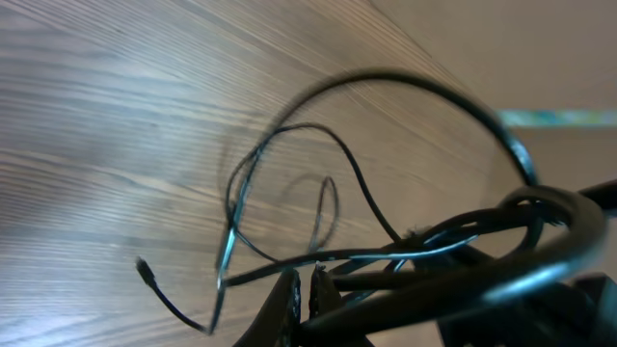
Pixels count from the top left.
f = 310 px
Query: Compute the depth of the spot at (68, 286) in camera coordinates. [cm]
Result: 32.9 centimetres
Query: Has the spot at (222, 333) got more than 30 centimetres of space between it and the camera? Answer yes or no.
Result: yes
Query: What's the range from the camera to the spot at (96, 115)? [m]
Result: 0.325 metres
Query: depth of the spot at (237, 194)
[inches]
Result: 17.1 inches
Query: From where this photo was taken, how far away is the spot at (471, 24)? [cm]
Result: 54.3 centimetres
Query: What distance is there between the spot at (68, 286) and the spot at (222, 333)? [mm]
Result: 207 millimetres
